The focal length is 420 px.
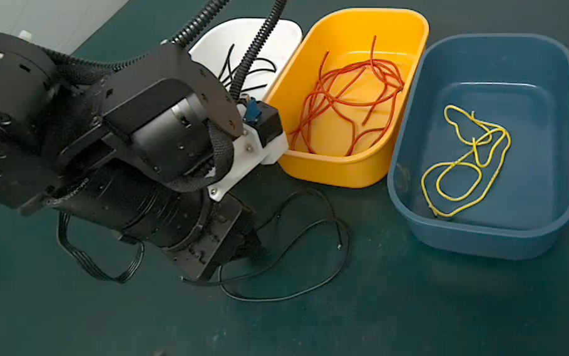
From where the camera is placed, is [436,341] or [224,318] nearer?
[436,341]

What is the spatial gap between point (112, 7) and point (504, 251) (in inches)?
37.15

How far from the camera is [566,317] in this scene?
0.31m

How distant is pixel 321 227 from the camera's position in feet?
1.50

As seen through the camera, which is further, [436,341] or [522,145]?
[522,145]

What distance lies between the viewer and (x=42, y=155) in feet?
0.88

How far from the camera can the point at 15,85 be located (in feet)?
0.87

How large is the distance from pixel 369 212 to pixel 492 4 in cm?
37.4

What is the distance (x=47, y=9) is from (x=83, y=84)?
69.8 centimetres

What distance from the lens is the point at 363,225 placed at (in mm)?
437

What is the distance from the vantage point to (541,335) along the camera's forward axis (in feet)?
1.03

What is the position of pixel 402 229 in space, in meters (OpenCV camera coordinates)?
(0.122, 0.049, 0.416)

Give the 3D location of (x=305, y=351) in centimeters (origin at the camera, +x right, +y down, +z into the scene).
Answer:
(2.3, 14.1, 38.9)

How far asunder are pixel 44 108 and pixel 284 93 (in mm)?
292

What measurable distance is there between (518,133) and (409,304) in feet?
0.70

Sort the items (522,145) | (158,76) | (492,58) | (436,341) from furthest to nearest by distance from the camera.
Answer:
1. (492,58)
2. (522,145)
3. (436,341)
4. (158,76)

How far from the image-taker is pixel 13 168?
265mm

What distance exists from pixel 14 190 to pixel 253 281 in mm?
232

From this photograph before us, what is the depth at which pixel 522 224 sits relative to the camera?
0.36m

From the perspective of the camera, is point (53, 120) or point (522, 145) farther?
point (522, 145)

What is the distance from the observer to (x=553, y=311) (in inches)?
12.59

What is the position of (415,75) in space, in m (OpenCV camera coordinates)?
(0.146, -0.106, 0.439)

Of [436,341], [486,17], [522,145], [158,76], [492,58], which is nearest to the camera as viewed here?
[158,76]
